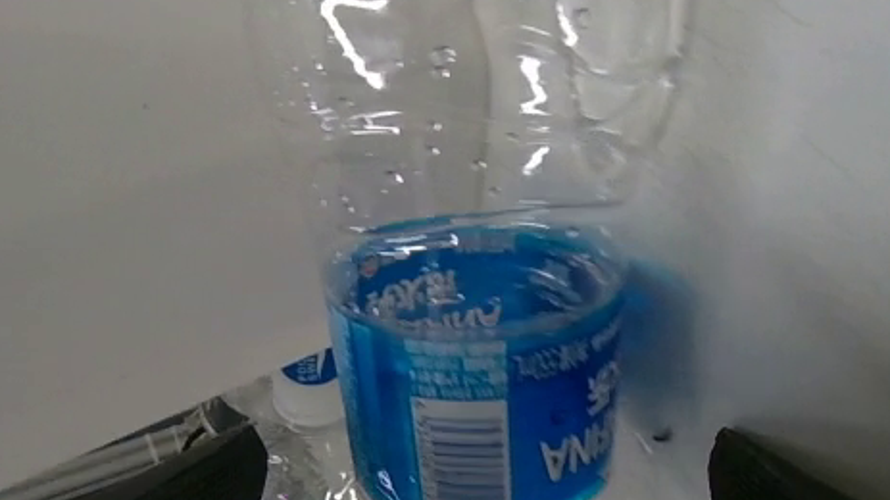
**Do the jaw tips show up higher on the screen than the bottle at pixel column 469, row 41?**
no

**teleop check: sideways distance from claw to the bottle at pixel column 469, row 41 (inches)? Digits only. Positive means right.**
-0.2

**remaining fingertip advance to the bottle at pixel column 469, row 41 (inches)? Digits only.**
2.7

